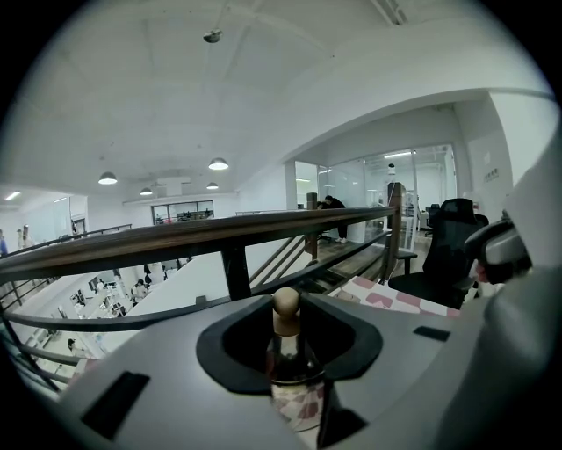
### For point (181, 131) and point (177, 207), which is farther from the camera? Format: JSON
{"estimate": "point (177, 207)"}

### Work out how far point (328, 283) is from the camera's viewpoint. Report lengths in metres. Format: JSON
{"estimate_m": 2.12}

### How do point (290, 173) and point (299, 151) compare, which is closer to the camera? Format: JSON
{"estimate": "point (299, 151)"}

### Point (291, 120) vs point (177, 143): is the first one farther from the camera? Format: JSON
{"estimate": false}

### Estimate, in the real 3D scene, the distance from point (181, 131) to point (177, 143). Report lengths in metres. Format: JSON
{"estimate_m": 0.55}

